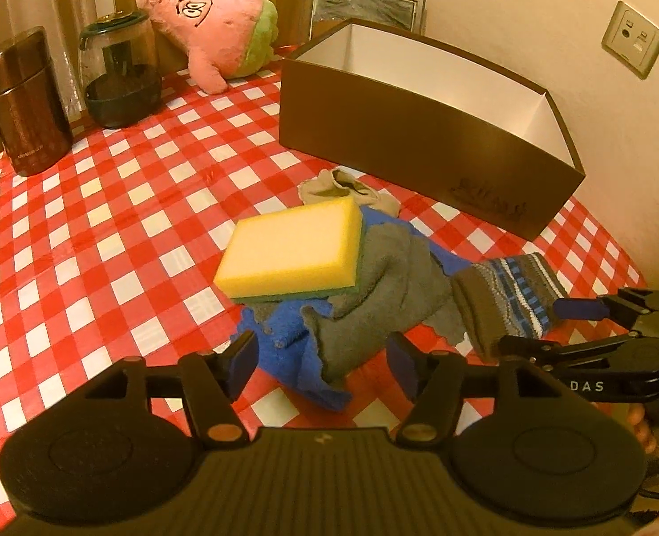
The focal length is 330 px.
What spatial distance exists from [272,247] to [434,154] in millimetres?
196

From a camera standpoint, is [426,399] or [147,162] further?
[147,162]

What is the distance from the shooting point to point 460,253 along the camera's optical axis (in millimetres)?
327

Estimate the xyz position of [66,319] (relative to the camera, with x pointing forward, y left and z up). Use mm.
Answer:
(228, 236, -49)

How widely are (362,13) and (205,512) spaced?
2.073ft

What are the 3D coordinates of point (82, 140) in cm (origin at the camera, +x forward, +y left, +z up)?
(35.9, 36.0, 18.4)

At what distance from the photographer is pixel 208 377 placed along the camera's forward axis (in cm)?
8.4

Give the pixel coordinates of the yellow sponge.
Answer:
(293, 250)

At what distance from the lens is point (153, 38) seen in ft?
1.086

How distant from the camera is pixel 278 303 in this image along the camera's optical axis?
25.2 cm

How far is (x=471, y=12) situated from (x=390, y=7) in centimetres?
14.4

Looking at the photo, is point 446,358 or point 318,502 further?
point 446,358

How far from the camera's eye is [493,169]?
30.1 centimetres

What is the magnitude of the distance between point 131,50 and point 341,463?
48.4 centimetres

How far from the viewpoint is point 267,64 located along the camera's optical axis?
508 mm

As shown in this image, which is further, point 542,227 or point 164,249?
point 542,227

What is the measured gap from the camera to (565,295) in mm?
291

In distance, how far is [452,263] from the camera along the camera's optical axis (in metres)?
0.293
